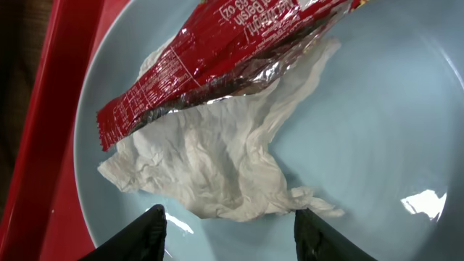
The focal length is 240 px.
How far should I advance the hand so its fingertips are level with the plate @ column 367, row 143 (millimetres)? about 20 mm
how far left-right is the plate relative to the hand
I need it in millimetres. 61 mm right
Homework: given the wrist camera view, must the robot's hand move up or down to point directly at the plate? up
